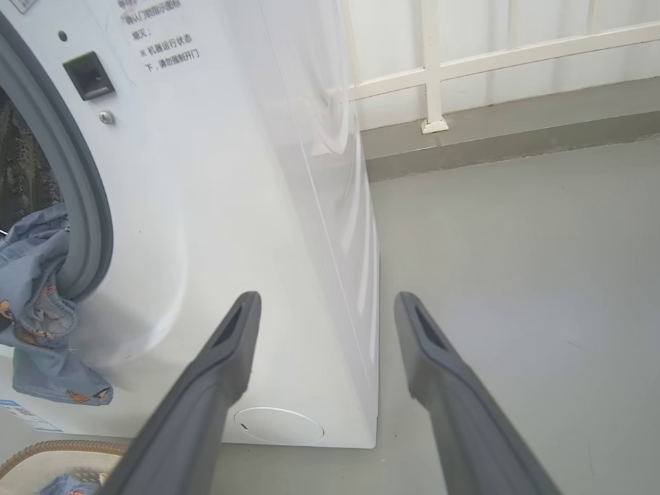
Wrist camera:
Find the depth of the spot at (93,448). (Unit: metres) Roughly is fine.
roughly 0.35 m
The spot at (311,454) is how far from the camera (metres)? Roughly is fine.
roughly 0.43 m
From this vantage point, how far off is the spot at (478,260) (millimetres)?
roughly 628 mm
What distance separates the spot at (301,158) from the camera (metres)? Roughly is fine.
roughly 0.21 m
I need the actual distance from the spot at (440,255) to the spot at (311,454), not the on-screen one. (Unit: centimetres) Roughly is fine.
roughly 42 cm
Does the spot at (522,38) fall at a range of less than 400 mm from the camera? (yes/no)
no
